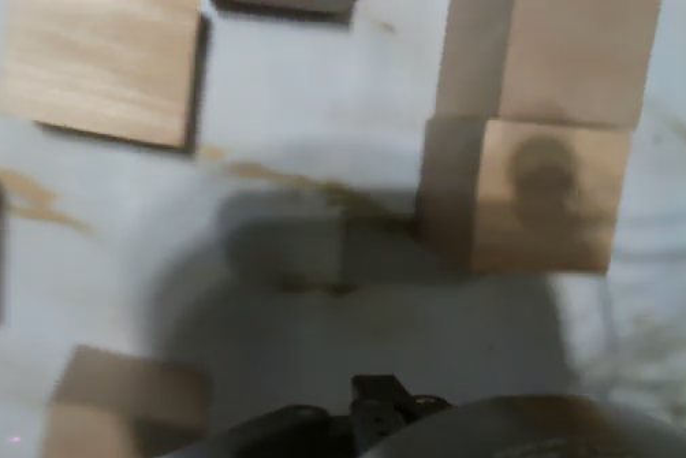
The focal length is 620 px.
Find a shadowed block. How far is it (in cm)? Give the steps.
Location: (521, 189)
Edges: (515, 269), (528, 123)
Apparent span = sqrt((528 - 515)**2 + (269 - 123)**2) = 147 px
Real span ~ 5.5 cm
Distance = focal length * real span / apparent span = 620 * 5.5 / 147 = 23.2 cm
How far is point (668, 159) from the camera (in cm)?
30.6
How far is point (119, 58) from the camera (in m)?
0.201
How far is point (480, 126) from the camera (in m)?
0.228
